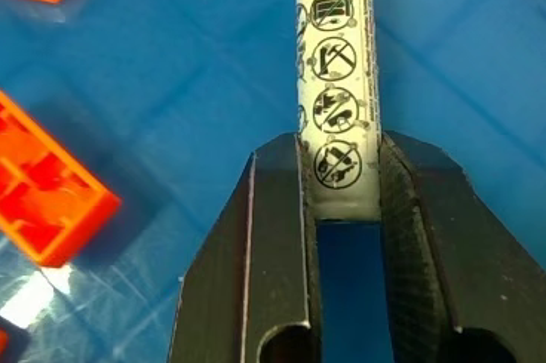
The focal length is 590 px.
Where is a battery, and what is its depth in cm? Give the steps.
Position in the image: (339, 107)
Edges: (299, 85), (376, 83)
Apparent span = sqrt((376 - 299)^2 + (85 - 83)^2) = 77 px
Real span ≈ 1.3 cm
Distance from the camera = focal length * real span / apparent span = 590 * 1.3 / 77 = 10.0 cm
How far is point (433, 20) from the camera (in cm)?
11.9
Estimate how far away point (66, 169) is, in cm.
10.4
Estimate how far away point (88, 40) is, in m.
0.123
